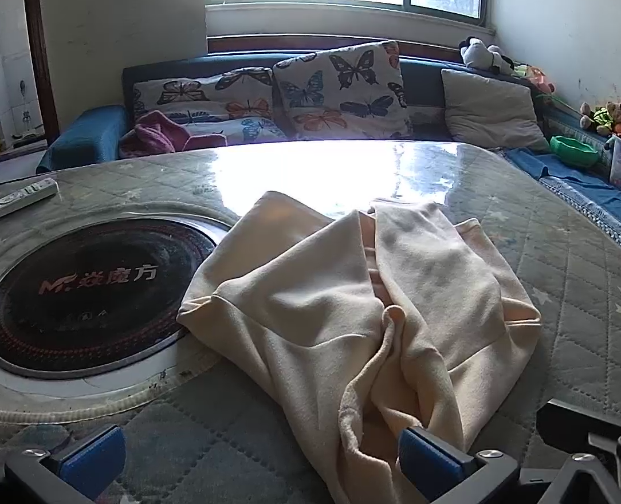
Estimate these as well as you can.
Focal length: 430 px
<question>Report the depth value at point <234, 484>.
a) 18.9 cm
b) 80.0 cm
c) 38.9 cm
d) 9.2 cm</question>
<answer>a</answer>
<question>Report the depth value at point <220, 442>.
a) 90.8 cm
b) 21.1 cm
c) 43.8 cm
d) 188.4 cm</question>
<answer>b</answer>
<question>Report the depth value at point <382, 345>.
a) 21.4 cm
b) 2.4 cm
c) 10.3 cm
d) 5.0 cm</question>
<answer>a</answer>
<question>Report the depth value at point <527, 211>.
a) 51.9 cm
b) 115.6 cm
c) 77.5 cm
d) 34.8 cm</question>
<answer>a</answer>
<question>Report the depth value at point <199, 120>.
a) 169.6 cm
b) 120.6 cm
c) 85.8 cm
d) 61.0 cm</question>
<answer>a</answer>
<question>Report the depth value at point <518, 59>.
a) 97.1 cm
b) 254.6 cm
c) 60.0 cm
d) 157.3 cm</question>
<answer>b</answer>
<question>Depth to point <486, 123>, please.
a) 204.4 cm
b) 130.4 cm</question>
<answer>a</answer>
